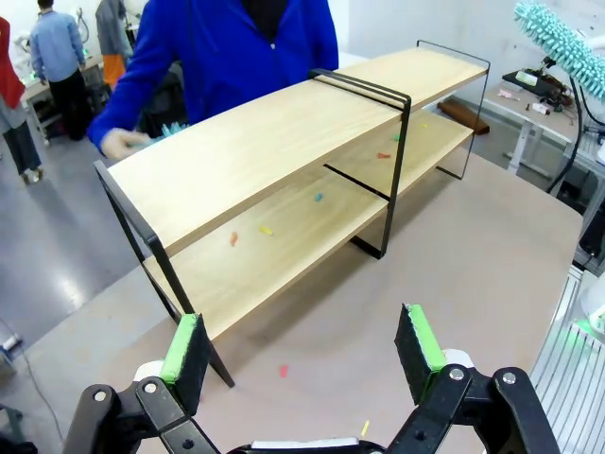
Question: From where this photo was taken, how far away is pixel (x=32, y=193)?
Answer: 232.6 centimeters.

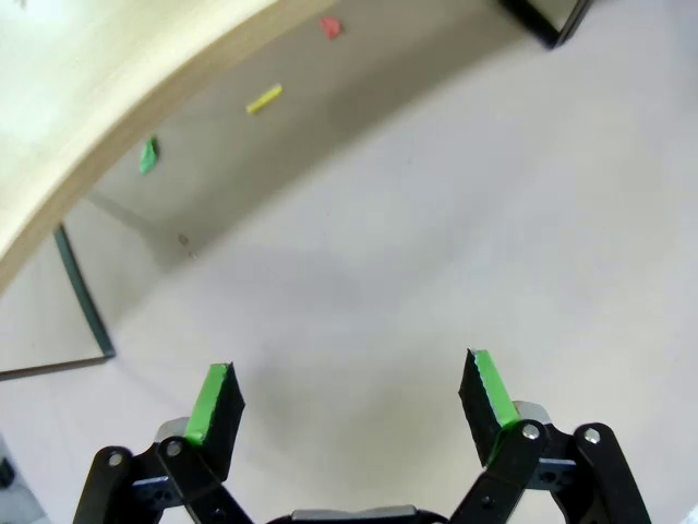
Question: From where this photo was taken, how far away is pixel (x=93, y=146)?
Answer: 9.6 centimeters.

